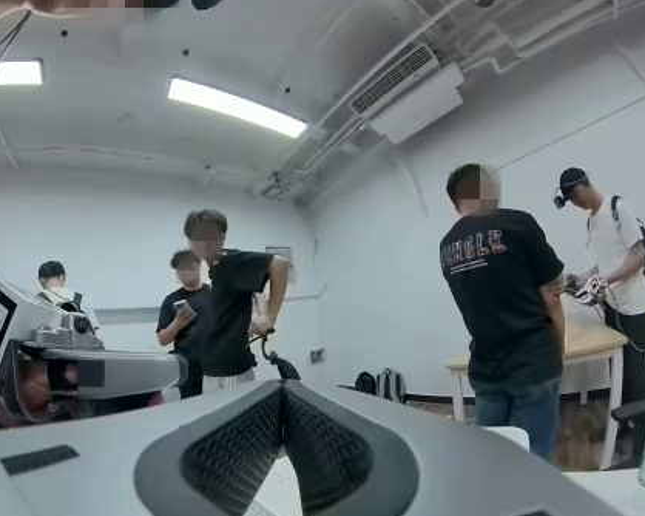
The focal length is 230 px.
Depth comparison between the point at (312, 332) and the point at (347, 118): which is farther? point at (312, 332)
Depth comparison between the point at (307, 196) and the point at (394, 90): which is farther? point at (307, 196)
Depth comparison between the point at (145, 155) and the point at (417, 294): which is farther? point at (417, 294)
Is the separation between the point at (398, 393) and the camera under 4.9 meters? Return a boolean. true
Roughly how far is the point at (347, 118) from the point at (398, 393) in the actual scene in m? 3.35
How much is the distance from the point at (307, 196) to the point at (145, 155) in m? 2.57
